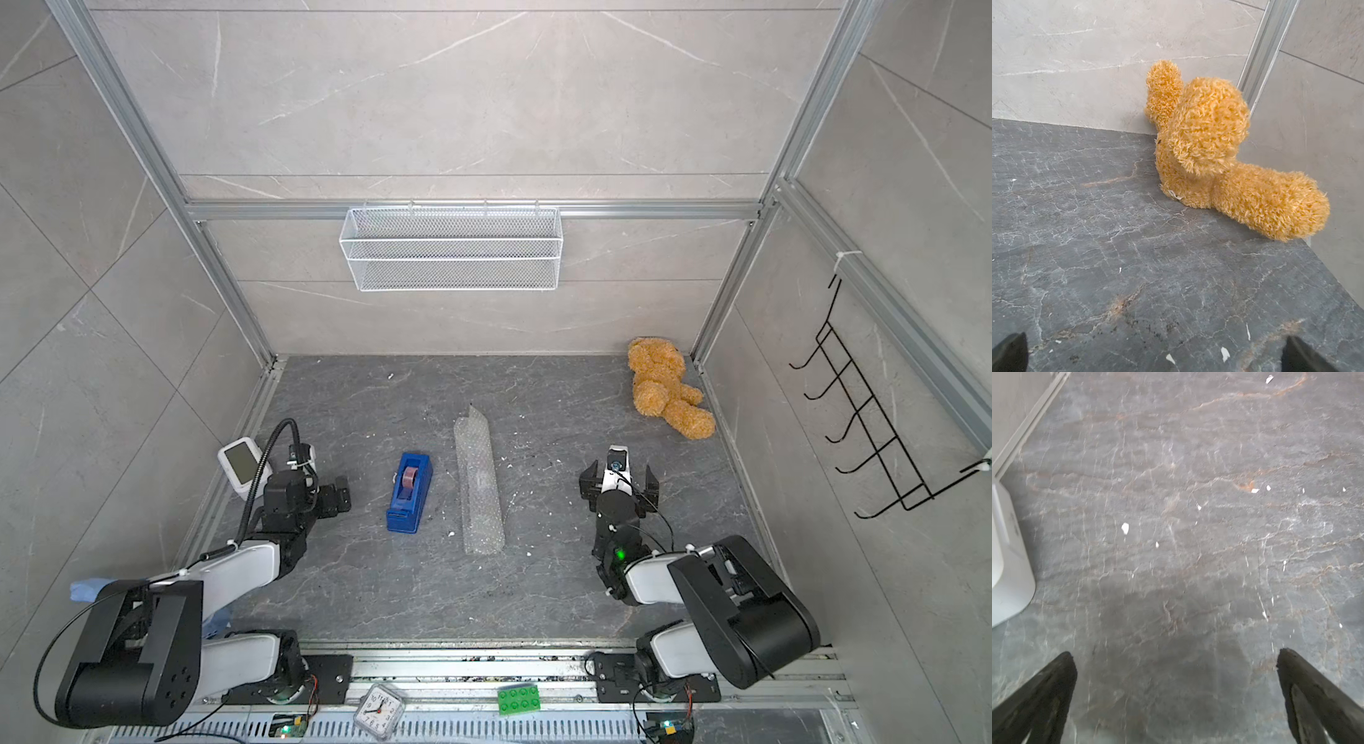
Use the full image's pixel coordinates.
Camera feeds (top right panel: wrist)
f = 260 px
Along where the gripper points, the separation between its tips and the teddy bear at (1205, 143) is 14.2 centimeters.
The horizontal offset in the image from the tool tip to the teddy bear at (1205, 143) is 3.6 centimeters to the right.
